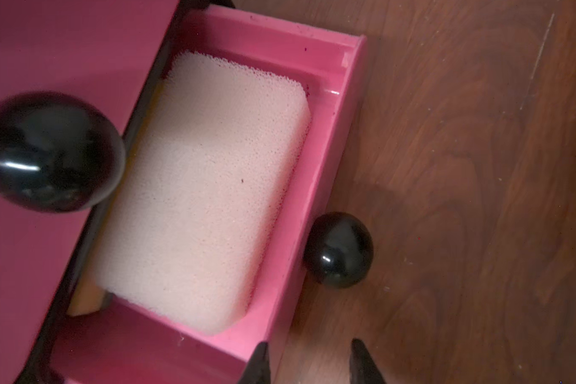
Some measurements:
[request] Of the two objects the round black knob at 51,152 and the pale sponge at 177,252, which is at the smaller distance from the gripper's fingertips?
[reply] the pale sponge
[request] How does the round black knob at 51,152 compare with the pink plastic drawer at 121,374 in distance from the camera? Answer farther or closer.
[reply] closer
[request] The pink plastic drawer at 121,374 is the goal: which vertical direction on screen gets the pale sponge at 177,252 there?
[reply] down
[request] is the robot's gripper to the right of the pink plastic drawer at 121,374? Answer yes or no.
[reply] yes
